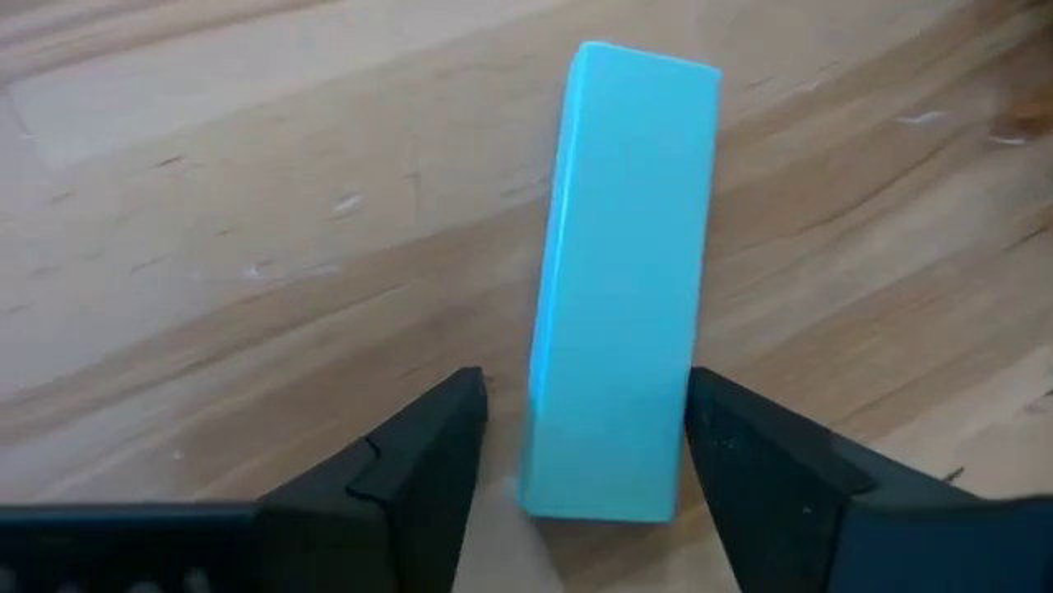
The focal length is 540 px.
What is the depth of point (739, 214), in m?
0.119
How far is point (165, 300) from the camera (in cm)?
9.8
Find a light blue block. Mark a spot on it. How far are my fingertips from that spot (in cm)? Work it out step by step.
Where the fingertips would meet: at (588, 387), depth: about 10.9 cm
Light blue block: at (637, 132), depth: about 10.1 cm
Ahead = object depth - fingertip depth = 10.1 - 10.9 = -0.8 cm
Right of the fingertips: about 0.8 cm
Down from the fingertips: about -4.9 cm
Straight-line distance = sqrt(ahead^2 + right^2 + down^2) = sqrt((-0.8)^2 + 0.8^2 + (-4.9)^2) = 5.0 cm
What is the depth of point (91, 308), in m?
0.096
